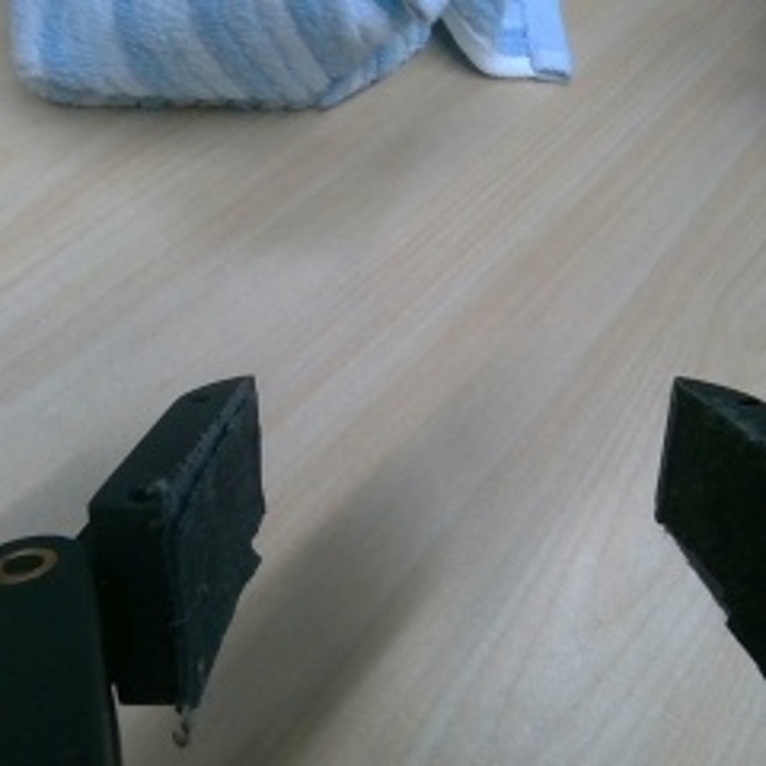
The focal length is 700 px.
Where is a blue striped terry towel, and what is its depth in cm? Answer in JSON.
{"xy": [269, 55], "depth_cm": 16.1}
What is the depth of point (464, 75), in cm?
21.2
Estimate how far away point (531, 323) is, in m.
0.18
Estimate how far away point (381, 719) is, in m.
0.13
